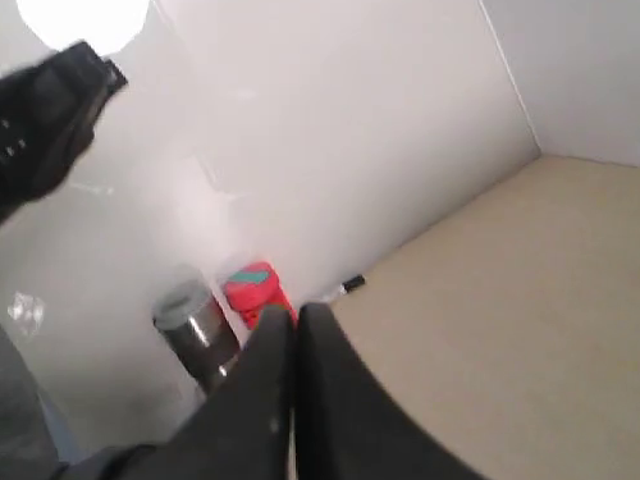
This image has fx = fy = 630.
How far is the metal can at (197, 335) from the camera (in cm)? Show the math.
True size ≈ 8.7 cm
Opposite edges: (174, 352), (224, 316)
Size in pixels = sqrt((224 - 174)^2 + (352 - 316)^2) = 62 px
Depth = focal length * true size / size in pixels = 630 * 8.7 / 62 = 88.4 cm
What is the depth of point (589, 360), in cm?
64.4
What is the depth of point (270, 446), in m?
0.071
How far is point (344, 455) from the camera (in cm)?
7.0
